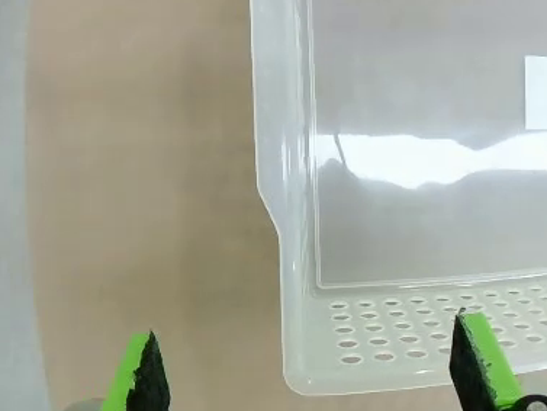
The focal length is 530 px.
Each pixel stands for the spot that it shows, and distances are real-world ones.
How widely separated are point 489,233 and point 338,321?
0.280ft

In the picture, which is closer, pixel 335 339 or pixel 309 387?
pixel 309 387

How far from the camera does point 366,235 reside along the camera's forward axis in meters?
0.237

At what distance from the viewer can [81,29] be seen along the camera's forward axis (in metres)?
0.224

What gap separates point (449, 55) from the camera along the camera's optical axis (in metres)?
0.223

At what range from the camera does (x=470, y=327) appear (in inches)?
4.98

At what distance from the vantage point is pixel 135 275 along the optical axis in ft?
0.793

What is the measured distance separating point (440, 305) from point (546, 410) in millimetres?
134

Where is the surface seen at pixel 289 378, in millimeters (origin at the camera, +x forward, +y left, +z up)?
(171, -5, -58)

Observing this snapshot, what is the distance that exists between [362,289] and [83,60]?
0.168 m

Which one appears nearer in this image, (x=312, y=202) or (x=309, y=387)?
(x=309, y=387)

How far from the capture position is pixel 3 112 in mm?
1016

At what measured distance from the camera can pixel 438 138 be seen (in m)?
0.229

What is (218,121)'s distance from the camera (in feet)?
0.753

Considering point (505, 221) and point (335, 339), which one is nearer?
point (335, 339)

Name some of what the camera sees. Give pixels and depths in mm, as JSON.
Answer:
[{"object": "shallow white lattice-sided plastic basket", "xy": [267, 111], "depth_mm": 157}]

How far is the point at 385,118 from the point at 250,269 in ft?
0.301

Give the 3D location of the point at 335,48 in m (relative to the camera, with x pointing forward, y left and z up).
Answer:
(0.223, -0.027, 0.069)
